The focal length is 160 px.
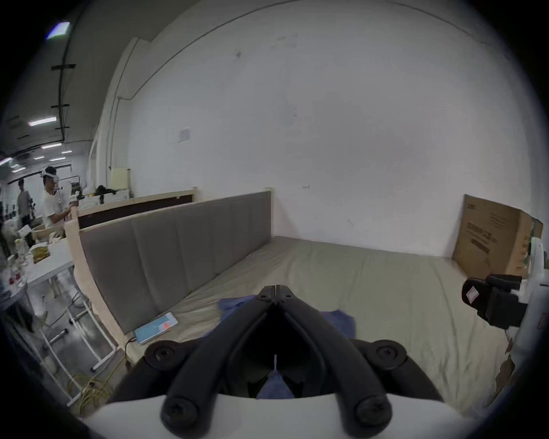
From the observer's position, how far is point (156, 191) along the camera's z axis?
1.979 m

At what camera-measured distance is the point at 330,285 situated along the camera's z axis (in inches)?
25.29

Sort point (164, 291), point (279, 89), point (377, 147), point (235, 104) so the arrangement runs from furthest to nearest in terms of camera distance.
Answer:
point (235, 104) > point (279, 89) > point (377, 147) > point (164, 291)

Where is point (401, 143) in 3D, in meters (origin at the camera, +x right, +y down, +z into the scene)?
(0.831, -0.504, 0.775)

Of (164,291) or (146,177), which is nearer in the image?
(164,291)

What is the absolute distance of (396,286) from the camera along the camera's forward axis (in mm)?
573

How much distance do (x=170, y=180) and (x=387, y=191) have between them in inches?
89.08

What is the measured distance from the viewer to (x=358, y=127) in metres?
0.873

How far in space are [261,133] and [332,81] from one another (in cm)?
68.7

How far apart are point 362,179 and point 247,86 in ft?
4.034

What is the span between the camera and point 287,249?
1036mm

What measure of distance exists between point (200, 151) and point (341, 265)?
1591mm

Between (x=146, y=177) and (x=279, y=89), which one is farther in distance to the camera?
(x=146, y=177)

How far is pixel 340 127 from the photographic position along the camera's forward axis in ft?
3.040

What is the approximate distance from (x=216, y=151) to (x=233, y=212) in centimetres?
89.0

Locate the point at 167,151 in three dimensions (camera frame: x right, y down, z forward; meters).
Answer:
(-1.393, -0.896, 1.696)

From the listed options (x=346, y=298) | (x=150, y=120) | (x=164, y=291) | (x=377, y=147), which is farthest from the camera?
(x=150, y=120)

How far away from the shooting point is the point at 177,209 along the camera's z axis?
0.504m

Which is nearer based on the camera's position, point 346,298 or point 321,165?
point 346,298

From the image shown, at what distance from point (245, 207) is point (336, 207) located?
613 mm

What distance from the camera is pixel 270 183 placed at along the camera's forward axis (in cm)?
123.2

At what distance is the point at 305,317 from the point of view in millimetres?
70

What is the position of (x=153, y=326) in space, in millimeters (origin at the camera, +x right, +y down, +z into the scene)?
(-394, 345, 354)
